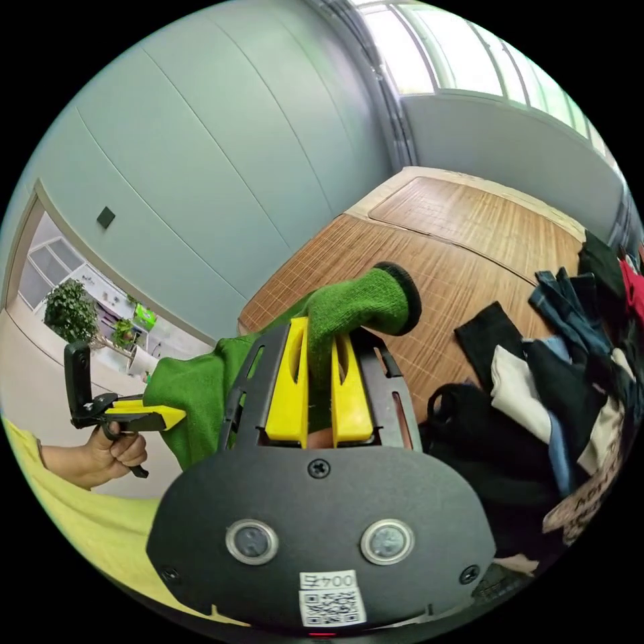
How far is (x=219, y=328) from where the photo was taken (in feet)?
5.008

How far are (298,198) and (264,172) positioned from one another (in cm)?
38.9

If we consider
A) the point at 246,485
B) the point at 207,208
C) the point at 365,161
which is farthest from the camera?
the point at 365,161

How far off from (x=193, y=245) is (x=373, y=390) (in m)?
1.449

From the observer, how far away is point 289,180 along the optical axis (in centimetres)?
124.2

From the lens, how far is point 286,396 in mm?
71

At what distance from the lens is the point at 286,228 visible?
58.81 inches

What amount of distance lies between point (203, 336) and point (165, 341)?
2.064m

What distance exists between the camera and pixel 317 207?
1580 millimetres

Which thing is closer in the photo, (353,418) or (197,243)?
(353,418)

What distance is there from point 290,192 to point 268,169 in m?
0.277

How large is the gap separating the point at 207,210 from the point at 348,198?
4.792 feet

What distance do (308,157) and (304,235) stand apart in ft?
2.423

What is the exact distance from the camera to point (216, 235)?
1.124 meters

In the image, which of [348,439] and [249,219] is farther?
[249,219]

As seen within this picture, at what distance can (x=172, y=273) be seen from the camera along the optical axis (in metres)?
1.030

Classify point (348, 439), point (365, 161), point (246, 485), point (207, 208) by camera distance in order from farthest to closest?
1. point (365, 161)
2. point (207, 208)
3. point (348, 439)
4. point (246, 485)

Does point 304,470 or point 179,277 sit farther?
point 179,277

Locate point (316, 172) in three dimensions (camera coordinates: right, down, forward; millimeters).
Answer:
(-46, -1375, 1345)

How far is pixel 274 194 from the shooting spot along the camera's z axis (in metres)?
1.241

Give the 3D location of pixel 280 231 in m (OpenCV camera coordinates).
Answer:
(-0.350, -0.810, 1.467)

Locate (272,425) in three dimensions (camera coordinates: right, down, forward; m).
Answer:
(-0.018, 0.037, 0.061)

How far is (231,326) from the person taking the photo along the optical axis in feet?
5.280
